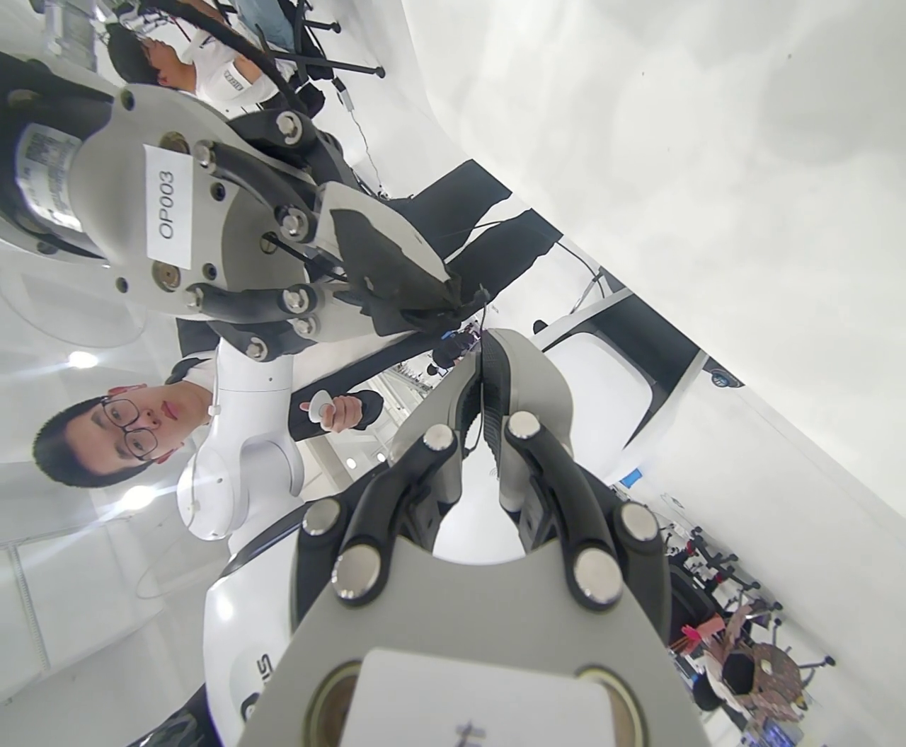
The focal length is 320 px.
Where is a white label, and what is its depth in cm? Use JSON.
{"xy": [168, 172], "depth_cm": 10.1}
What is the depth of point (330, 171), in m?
0.108
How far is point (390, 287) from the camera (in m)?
0.090
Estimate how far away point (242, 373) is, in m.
0.418
